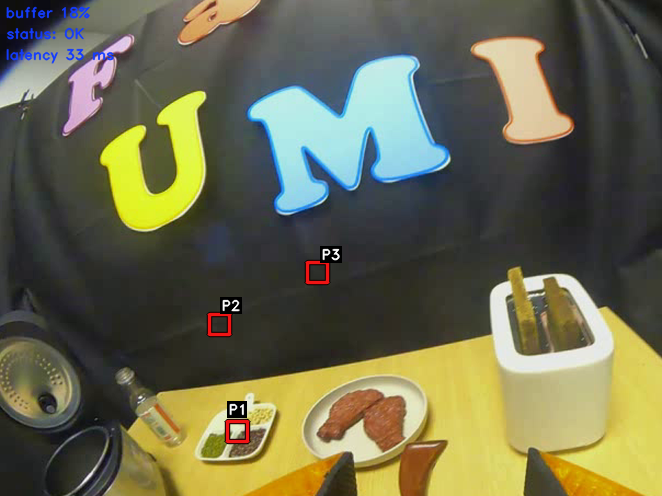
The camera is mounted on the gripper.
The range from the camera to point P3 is 715 mm.
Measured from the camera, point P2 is 774 mm away.
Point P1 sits 534 mm from the camera.
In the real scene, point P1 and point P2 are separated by 301 mm, point to point.
